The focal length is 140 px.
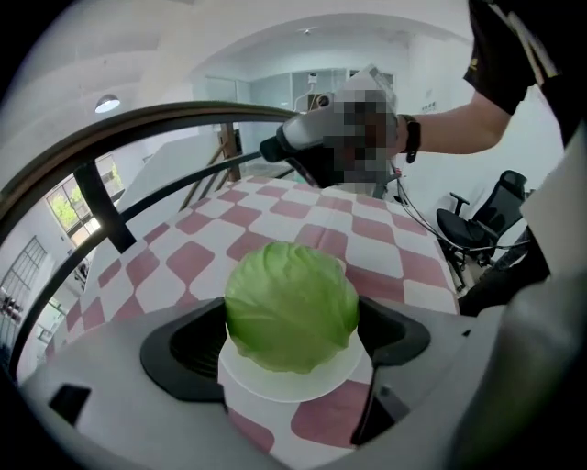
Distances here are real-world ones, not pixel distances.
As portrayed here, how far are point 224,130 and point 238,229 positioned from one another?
95.80 inches

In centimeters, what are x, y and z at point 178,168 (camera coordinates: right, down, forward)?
(-153.1, -87.2, 143.3)

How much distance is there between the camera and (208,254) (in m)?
0.225

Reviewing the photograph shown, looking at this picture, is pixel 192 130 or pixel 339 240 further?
pixel 192 130

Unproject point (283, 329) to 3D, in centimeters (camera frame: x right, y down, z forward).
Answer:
(-0.6, 6.1, 7.9)

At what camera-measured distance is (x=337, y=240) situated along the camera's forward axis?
0.845 ft

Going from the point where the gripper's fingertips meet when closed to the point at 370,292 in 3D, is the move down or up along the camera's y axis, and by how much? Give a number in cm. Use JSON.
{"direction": "down", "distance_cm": 3.0}

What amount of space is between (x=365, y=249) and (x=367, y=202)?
0.643 ft

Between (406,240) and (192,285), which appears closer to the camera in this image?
(192,285)

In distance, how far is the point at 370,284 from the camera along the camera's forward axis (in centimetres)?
18.5

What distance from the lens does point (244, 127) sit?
335.9 centimetres

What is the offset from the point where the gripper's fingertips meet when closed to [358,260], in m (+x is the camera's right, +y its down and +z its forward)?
(0.101, -0.009, 0.110)

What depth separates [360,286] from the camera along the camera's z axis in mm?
182

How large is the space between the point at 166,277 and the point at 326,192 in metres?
0.444

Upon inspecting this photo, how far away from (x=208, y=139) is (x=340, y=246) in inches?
96.40

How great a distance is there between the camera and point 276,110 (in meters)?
0.619

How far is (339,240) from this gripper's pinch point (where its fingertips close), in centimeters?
17.0

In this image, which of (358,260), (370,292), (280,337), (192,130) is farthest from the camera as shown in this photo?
(192,130)

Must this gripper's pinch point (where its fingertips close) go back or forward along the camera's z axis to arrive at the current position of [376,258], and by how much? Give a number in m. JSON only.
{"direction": "forward", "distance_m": 0.112}

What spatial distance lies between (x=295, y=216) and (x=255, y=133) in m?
4.698

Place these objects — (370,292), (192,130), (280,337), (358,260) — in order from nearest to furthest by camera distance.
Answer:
(280,337) → (370,292) → (358,260) → (192,130)

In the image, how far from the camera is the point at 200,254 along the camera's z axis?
225 mm

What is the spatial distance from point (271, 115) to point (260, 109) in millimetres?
105

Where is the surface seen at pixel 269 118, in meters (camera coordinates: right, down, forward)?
(-0.131, -0.619, 0.616)

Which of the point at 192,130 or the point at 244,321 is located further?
the point at 192,130

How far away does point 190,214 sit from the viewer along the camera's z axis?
32.7cm

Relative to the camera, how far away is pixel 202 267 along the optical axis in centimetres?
20.4
